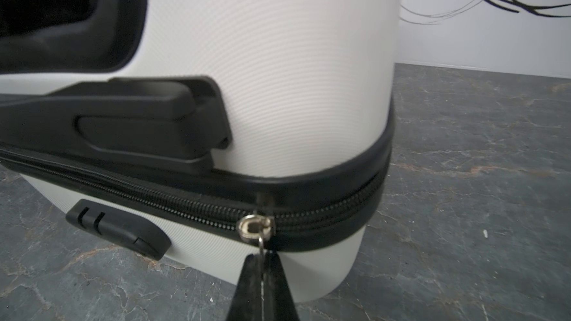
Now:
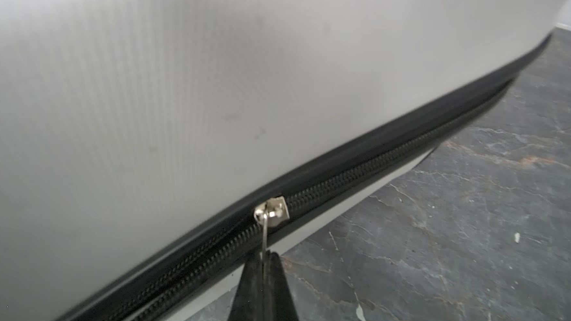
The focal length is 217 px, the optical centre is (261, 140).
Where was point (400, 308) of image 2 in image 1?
[408, 318]
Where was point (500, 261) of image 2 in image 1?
[478, 257]
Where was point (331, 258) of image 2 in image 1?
[338, 285]
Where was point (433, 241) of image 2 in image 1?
[421, 251]
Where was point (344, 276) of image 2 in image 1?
[353, 299]
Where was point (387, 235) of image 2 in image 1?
[381, 254]
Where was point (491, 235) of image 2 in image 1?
[465, 236]
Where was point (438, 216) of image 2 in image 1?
[419, 229]
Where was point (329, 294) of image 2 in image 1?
[343, 319]
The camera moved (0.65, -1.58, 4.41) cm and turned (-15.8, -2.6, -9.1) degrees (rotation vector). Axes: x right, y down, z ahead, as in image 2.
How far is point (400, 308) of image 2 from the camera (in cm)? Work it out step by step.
In image 1: (408, 318)
Lens distortion: small, but non-square pixels can throw off triangulation
Depth ~ 16.3 cm
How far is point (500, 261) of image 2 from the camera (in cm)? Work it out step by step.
In image 1: (478, 257)
Lens distortion: small, but non-square pixels can throw off triangulation
Depth ~ 17.5 cm
